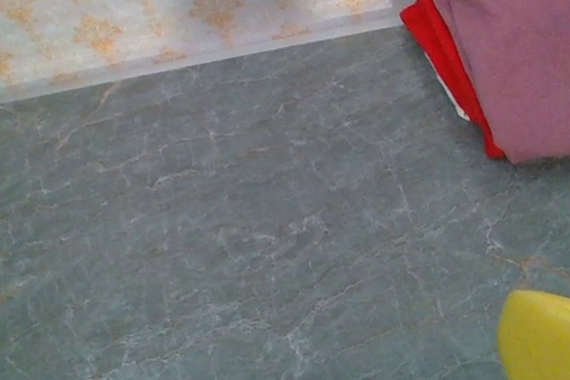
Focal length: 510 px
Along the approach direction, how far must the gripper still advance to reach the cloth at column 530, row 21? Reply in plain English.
Only counting the approach direction, the cloth at column 530, row 21 is forward of the fingertip plane by 29.0 centimetres.
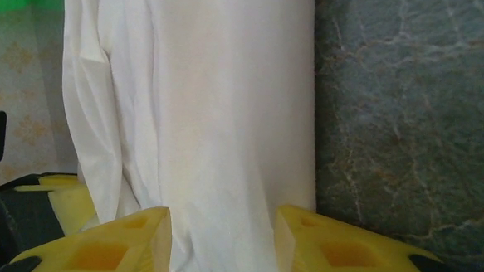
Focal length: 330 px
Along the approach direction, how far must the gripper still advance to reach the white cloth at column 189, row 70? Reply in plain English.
Only counting the approach direction, the white cloth at column 189, row 70 is forward of the fingertip plane by 4.1 centimetres.
